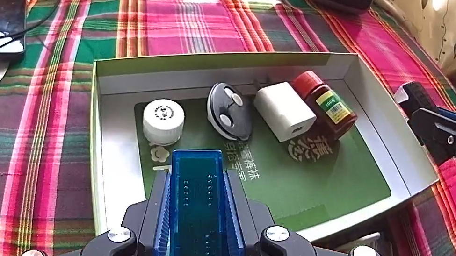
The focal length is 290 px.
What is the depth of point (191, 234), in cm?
10.4
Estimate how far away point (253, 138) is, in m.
0.205
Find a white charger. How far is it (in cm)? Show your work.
Location: (278, 104)
Edges: (267, 86), (301, 134)
Size in the image = sqrt((301 - 267)^2 + (134 - 86)^2) = 59 px
True size ≈ 4.4 cm
Depth = focal length * true size / size in the image = 290 * 4.4 / 59 = 21.6 cm
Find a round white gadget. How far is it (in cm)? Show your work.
Location: (162, 114)
Edges: (163, 99), (163, 145)
Size in the image = 145 - 99 = 46 px
True size ≈ 3.1 cm
Depth = focal length * true size / size in the image = 290 * 3.1 / 46 = 19.5 cm
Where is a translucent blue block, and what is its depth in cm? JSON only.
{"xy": [198, 247], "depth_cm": 10.1}
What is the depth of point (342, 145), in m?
0.212
